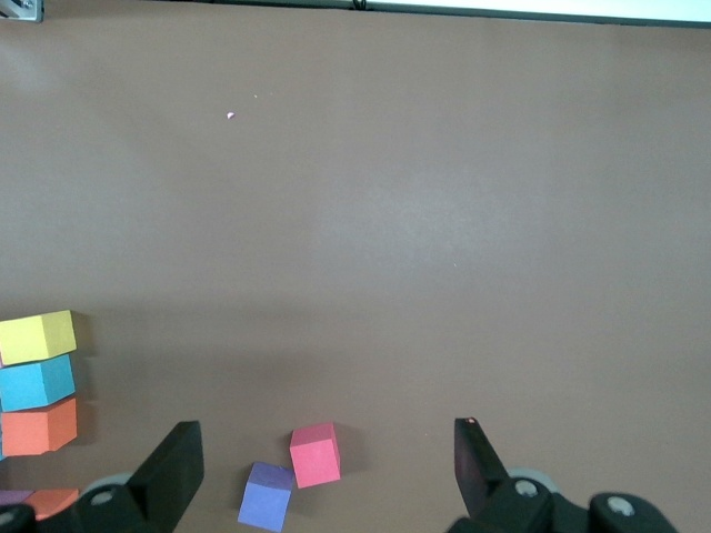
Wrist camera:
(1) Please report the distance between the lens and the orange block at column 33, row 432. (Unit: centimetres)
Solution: ~57.4 cm
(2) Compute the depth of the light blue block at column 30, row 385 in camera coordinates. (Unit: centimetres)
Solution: ~57.1 cm
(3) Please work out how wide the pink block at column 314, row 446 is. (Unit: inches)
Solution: ~2.4 in
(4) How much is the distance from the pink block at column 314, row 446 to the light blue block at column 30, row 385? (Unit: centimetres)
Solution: ~39.1 cm
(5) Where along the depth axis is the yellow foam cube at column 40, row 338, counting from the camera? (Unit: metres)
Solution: ~0.568 m
